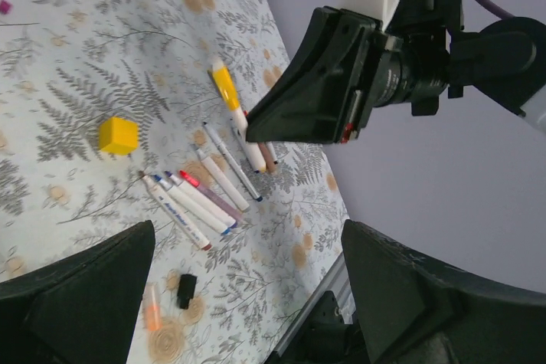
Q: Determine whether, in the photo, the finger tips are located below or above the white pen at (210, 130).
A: below
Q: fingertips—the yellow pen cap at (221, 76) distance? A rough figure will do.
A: 0.13 m
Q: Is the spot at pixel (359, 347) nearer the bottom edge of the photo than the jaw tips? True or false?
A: true
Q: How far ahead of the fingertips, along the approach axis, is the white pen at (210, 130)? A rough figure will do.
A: 0.24 m
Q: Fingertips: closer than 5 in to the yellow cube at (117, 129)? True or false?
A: false
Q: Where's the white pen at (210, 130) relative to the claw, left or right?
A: left
